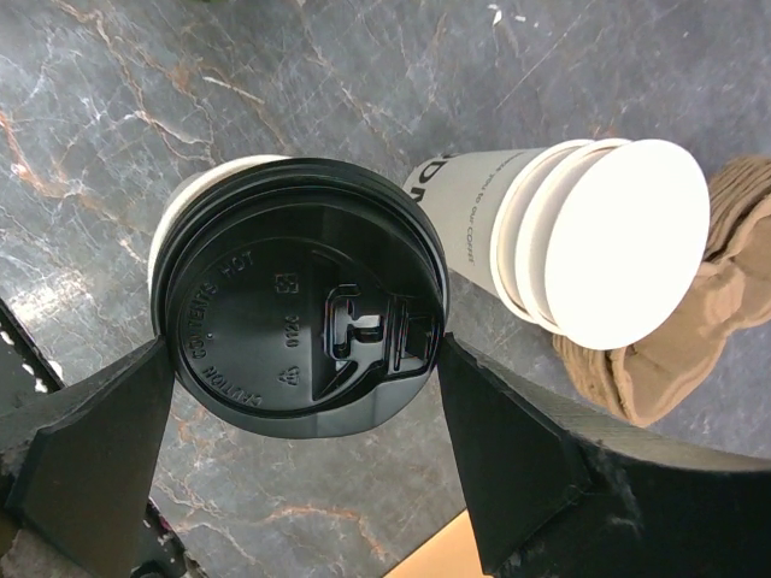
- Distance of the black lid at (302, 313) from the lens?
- Depth: 5.8 inches.
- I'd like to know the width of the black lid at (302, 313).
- Maybe 3.2 inches.
